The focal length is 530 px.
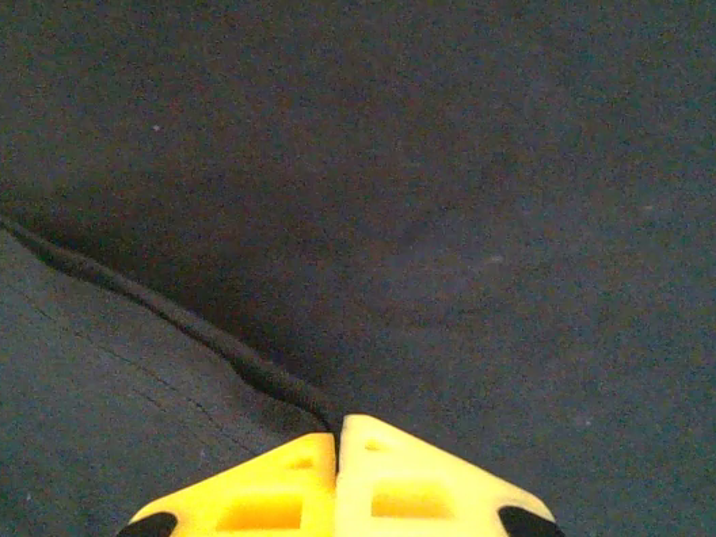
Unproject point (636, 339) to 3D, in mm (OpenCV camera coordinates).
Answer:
(71, 18, 140)

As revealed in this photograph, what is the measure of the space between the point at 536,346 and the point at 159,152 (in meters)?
0.111

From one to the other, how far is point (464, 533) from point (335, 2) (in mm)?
112

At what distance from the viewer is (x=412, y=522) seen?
6.5cm

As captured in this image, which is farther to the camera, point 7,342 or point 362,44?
point 7,342

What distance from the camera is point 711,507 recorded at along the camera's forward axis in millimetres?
151

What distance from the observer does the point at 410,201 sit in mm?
134

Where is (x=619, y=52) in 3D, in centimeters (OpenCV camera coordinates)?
(5.9, -4.9, 12.2)

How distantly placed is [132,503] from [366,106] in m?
0.137

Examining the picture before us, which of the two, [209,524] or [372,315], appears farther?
[372,315]

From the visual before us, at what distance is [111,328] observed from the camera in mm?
149

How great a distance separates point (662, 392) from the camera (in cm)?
14.3

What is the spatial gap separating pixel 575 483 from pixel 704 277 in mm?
65

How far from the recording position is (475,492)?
6.9 centimetres

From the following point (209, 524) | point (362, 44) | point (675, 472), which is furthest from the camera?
point (675, 472)

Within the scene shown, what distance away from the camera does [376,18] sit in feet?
0.405

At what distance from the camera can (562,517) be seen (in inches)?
6.13

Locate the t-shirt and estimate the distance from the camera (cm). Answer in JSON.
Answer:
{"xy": [149, 296], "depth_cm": 14.7}
